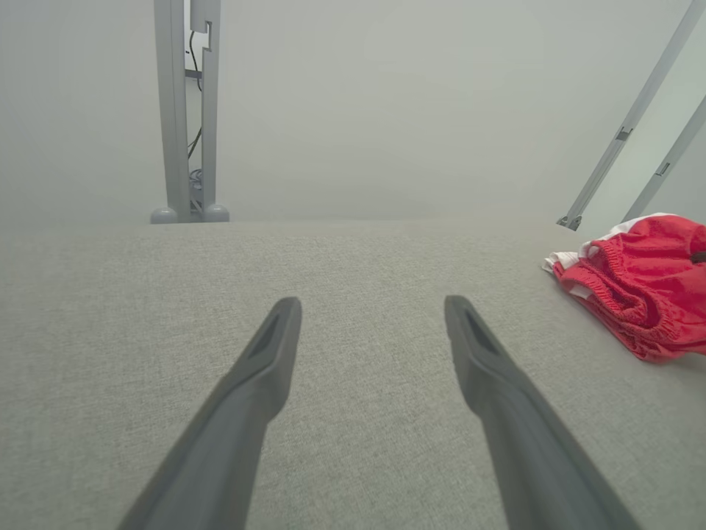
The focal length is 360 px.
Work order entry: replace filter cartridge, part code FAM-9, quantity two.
Q1. Estimate the distance between the camera and the bare pale wall at (423, 88). Use cm. Round it. Tell me briefly.
A1. Depth: 64 centimetres.

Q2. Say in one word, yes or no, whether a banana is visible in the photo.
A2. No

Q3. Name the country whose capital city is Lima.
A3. Peru

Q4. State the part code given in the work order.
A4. The part code is FAM-9.

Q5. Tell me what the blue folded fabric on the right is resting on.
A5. The folded fabric is red rather than blue, and it is resting on a grey surface.

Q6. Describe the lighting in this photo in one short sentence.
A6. The lighting is soft and even, with no harsh shadows.

Q7. If I drew a straight line from the surface at (27, 333) to the bare pale wall at (423, 88), how long would it be in cm? Round it. Answer in a sentence.
A7. The distance is about 64 centimetres.

